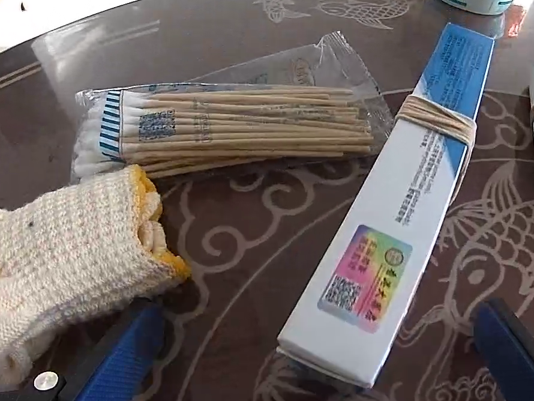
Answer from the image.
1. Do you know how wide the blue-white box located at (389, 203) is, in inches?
0.9 inches
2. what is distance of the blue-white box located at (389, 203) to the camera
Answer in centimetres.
9.5 centimetres
